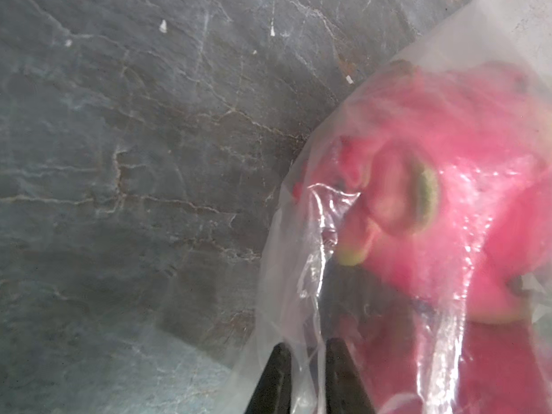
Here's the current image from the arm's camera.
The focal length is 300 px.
quick q: the spot at pixel (35, 235) under 2 in from the cam?
[A] No [B] Yes
A
How far away from the viewer does the spot at pixel (56, 129) sit?
[A] 2 in [B] 7 in [C] 1 in [D] 4 in
D
The spot at pixel (96, 87) and the spot at pixel (229, 401): which is further from the camera?
[A] the spot at pixel (229, 401) [B] the spot at pixel (96, 87)
A
How far away does the spot at pixel (81, 203) sit from the point where this was shot?
[A] 4 in [B] 1 in [C] 2 in [D] 3 in
A
Give me the range from the camera to the spot at pixel (221, 200).
[A] 3 in [B] 5 in [C] 8 in
B
Tell me how far it is between the spot at pixel (96, 87) and the spot at pixel (229, 401).
[A] 8 in [B] 5 in
B
